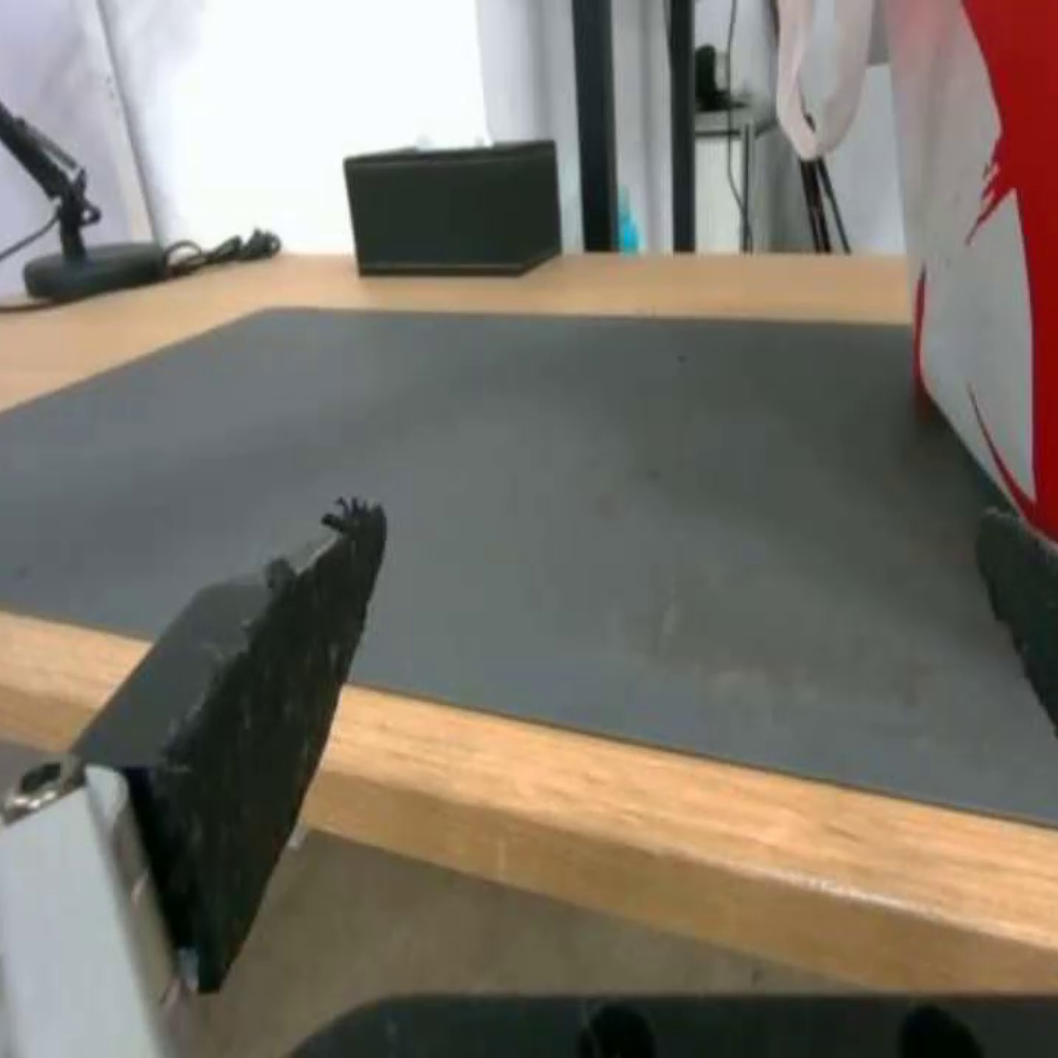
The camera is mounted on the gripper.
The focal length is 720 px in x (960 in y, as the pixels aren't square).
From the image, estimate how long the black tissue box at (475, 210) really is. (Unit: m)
Estimated 0.228 m.
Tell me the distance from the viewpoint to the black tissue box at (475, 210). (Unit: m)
Depth: 0.745 m.
